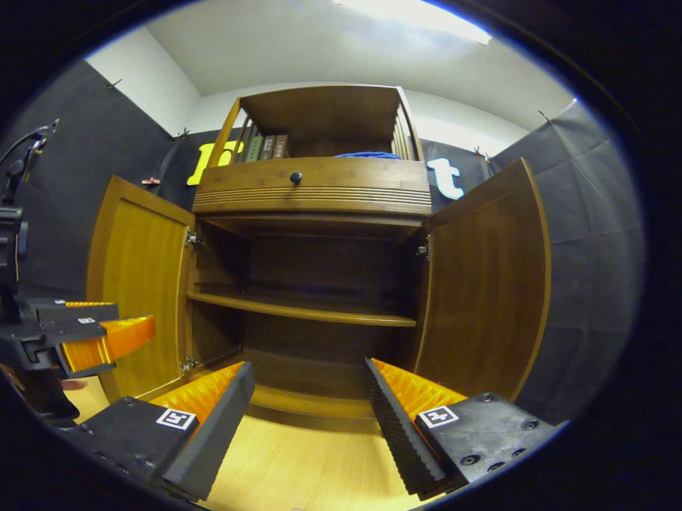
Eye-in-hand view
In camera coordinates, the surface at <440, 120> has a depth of 50.5 in.
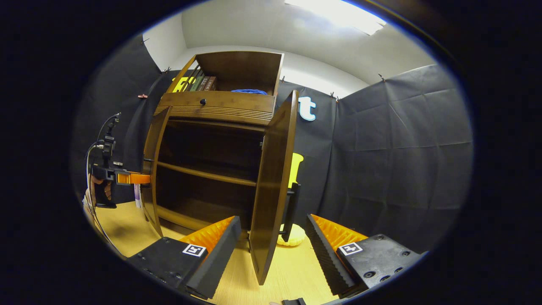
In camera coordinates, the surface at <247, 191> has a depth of 33.2 in.
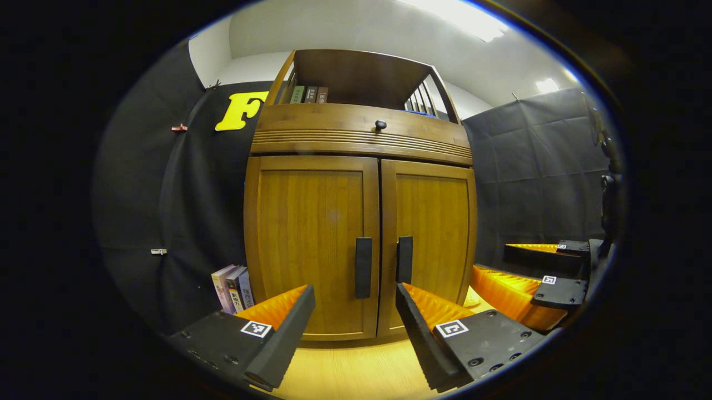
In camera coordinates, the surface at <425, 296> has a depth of 4.5 in.
